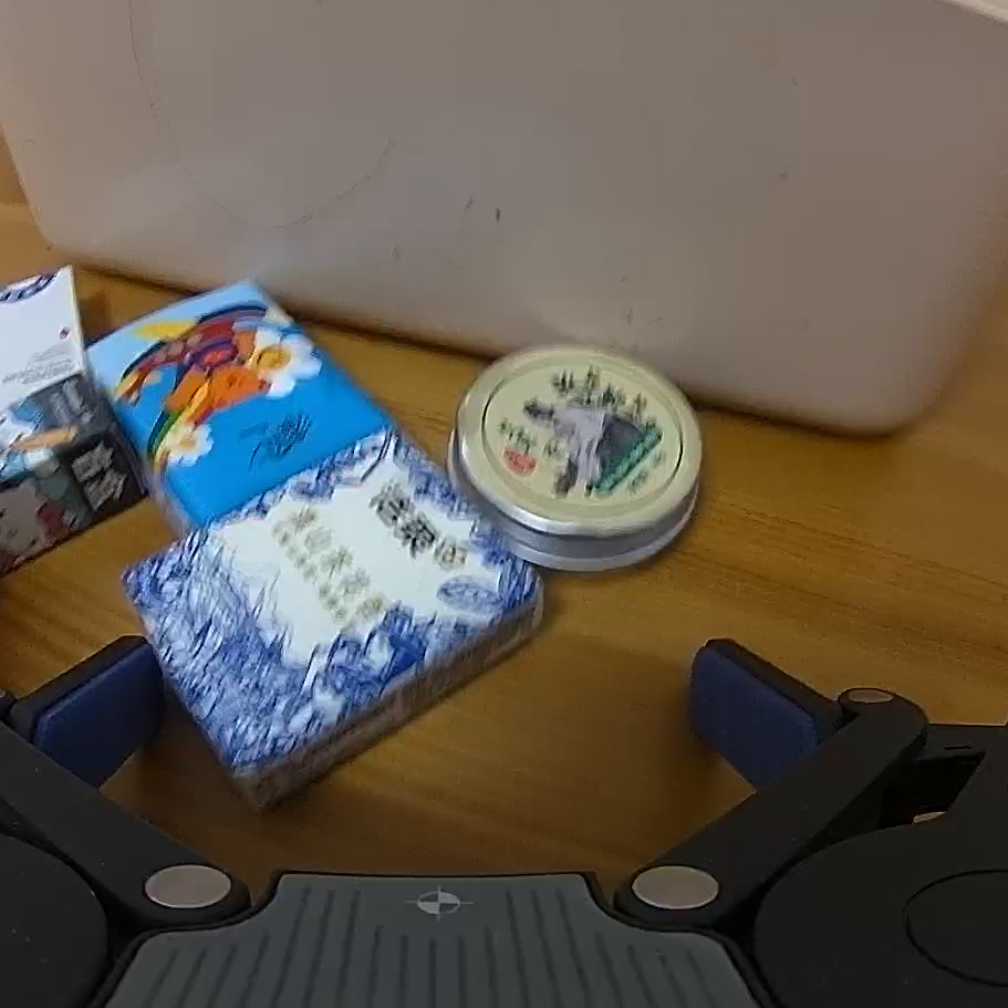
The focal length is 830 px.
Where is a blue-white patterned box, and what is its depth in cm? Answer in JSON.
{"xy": [360, 590], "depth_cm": 14.1}
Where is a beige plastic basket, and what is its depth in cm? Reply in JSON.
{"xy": [495, 85], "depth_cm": 14.2}
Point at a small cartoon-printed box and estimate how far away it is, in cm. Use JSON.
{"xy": [28, 475], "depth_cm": 15.8}
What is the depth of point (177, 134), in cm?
17.3
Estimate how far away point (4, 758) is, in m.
0.072
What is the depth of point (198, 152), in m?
0.176
